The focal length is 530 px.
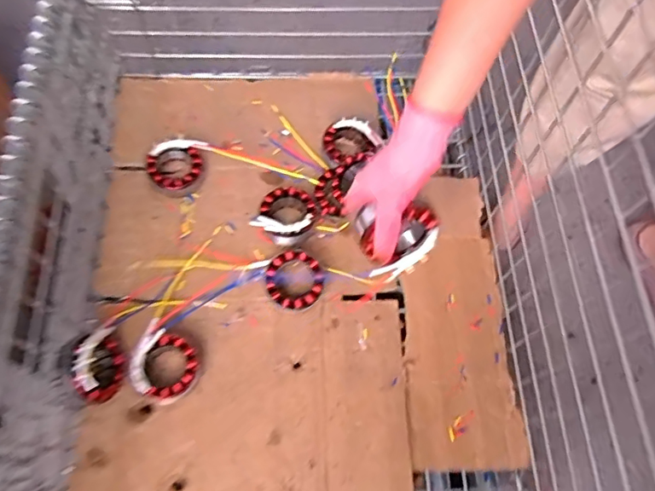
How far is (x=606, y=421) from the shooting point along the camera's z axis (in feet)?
1.692

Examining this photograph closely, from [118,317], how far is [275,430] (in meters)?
0.256

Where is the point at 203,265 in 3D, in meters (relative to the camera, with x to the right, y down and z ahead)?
(-0.181, 0.029, 0.779)

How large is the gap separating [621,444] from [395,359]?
1.008 feet

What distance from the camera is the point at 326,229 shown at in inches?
31.99

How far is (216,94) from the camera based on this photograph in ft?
2.963

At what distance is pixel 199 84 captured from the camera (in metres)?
0.904

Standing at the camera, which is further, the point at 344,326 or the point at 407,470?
the point at 344,326

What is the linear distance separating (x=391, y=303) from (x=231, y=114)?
410mm

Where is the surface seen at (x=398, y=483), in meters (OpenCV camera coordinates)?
(0.091, 0.304, 0.681)

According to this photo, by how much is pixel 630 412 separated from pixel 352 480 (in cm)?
34.9

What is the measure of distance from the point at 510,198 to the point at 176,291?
48.7 centimetres

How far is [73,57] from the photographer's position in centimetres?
73.3

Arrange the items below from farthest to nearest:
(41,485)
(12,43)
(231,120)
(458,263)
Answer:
1. (12,43)
2. (231,120)
3. (458,263)
4. (41,485)

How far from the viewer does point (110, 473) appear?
660 millimetres

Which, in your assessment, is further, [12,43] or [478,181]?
[12,43]

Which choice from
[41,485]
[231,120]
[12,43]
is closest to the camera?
[41,485]

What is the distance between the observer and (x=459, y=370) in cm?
73.2

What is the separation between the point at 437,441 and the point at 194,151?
1.796 ft

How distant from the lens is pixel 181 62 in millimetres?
890

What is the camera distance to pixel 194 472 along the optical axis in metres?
0.678

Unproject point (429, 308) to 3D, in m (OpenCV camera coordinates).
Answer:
(0.148, 0.091, 0.775)

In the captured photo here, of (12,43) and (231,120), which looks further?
(12,43)
